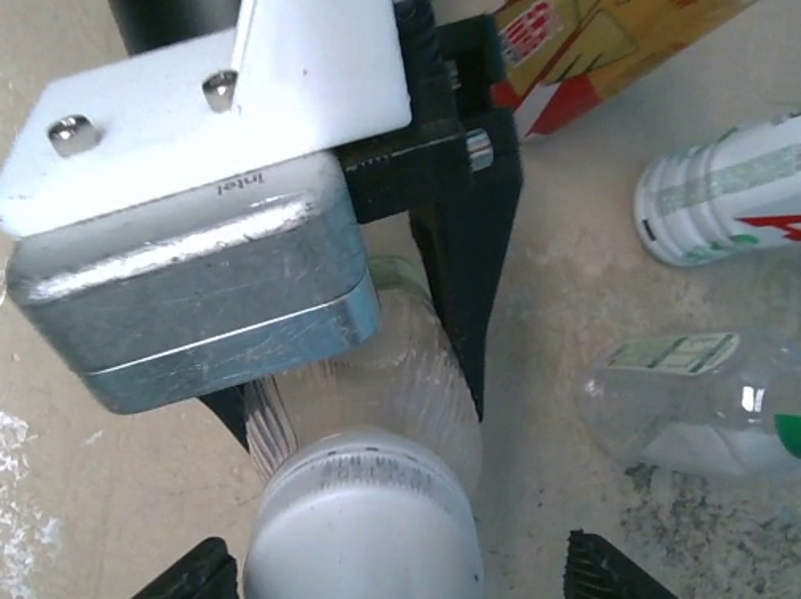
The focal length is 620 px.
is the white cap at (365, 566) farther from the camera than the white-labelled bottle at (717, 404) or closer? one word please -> closer
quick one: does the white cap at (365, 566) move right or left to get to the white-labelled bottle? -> right
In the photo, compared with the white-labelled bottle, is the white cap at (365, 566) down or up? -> down
